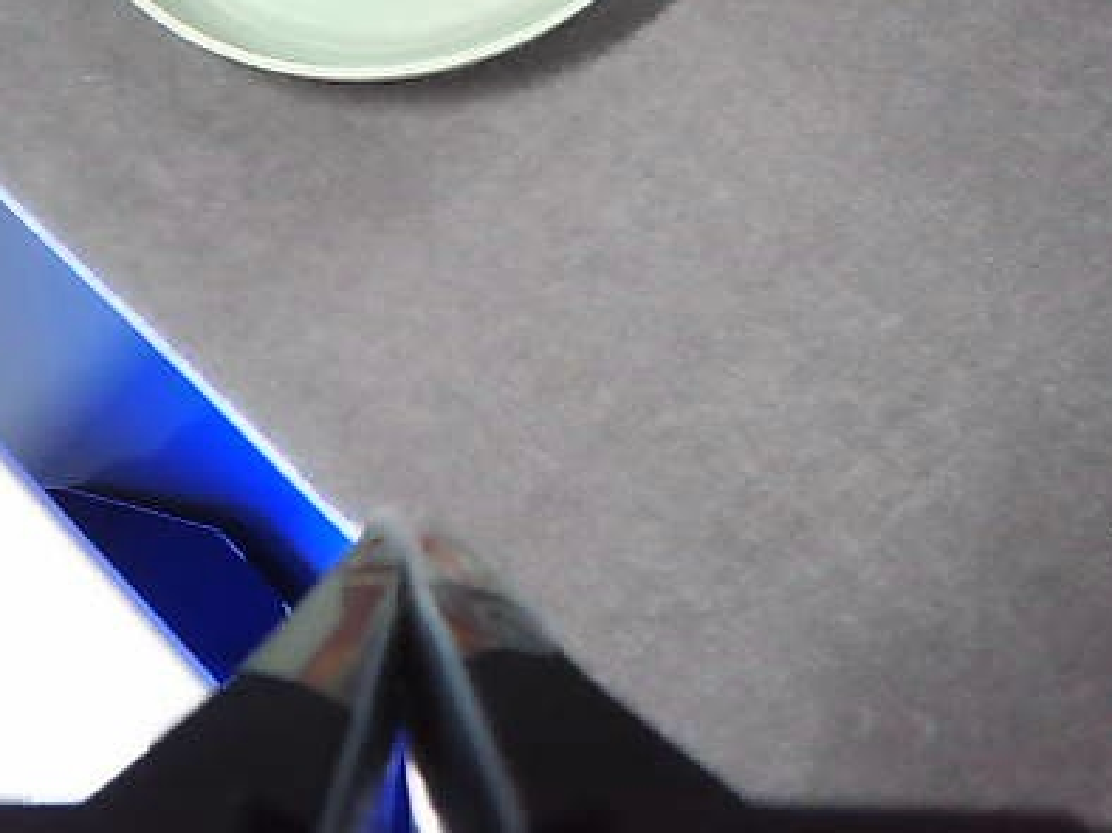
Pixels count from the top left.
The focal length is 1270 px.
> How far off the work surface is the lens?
33.2 centimetres.
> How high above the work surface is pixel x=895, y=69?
0.0 centimetres.
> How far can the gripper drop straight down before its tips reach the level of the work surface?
19.8 centimetres.
